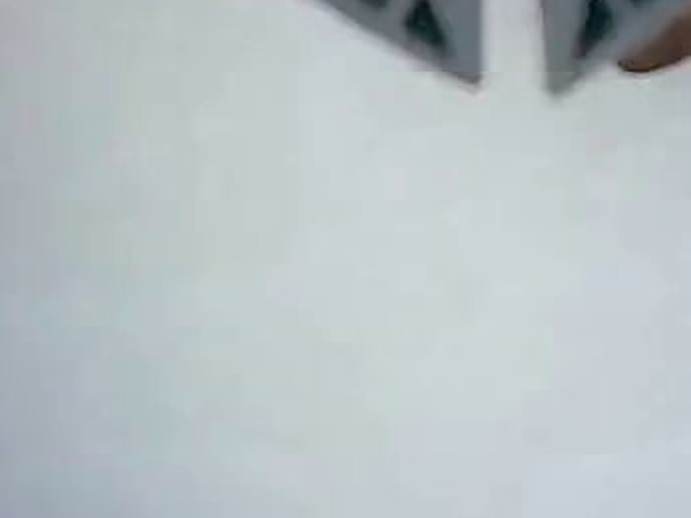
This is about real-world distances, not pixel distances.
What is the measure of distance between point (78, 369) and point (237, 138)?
6.8 cm

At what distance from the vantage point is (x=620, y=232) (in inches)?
9.03

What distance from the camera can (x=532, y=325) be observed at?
210mm

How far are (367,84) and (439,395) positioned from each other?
8.1 cm

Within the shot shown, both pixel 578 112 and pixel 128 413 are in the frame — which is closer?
pixel 128 413

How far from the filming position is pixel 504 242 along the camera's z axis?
218mm

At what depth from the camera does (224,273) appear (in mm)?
194

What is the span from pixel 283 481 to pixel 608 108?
131mm

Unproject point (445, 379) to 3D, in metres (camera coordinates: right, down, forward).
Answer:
(0.021, 0.026, 0.198)

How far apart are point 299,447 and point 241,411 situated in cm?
1.3

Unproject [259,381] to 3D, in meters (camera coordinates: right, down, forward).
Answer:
(-0.017, 0.025, 0.186)

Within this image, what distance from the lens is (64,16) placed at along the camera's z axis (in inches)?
8.37

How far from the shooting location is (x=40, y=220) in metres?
0.187

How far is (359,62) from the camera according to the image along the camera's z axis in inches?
9.11

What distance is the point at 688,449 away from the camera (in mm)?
208

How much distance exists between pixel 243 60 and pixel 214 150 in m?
0.028

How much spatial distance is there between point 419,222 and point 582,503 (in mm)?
69

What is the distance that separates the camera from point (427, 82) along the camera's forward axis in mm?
234

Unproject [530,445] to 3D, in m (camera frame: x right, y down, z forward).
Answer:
(0.038, 0.039, 0.197)
